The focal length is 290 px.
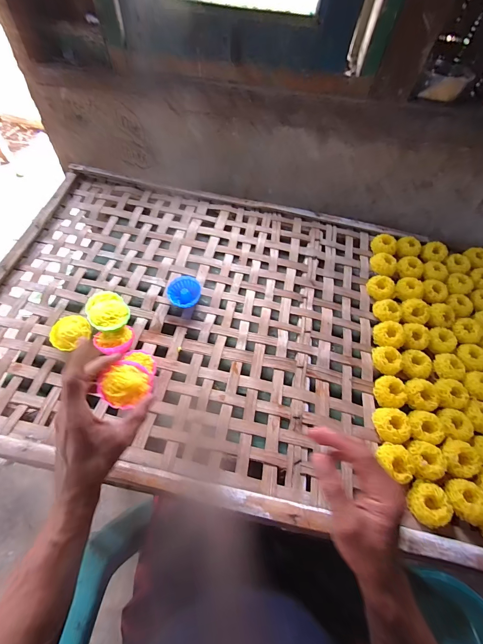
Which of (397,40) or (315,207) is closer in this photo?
(397,40)

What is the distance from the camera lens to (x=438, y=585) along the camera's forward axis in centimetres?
79.3

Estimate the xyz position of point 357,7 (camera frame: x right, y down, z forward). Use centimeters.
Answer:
(21.1, -57.9, 54.7)

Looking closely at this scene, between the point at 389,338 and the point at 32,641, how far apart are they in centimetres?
58.5

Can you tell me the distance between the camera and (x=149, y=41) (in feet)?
1.965

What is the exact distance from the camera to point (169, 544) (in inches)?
18.22

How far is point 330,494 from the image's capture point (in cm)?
28.0

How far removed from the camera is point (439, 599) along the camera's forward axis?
0.796 m

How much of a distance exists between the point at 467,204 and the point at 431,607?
108.7 cm

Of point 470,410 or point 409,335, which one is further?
point 409,335

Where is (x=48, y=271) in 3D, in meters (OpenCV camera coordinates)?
(-0.371, -0.096, 0.546)

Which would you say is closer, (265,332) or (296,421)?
(296,421)

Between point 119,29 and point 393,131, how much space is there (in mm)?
625

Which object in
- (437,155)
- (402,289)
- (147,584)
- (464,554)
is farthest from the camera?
(437,155)

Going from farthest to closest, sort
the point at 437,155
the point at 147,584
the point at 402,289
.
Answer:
the point at 437,155, the point at 402,289, the point at 147,584

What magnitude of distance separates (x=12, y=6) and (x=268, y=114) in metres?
0.555

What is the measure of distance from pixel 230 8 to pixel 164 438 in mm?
795

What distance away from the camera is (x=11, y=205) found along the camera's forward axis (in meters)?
1.560

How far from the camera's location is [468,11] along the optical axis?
616mm

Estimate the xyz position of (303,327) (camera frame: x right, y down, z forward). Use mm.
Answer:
(112, 10, 532)

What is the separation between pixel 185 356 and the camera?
0.490 metres

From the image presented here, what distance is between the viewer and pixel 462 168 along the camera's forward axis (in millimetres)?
706

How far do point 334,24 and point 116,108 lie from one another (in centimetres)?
49.6
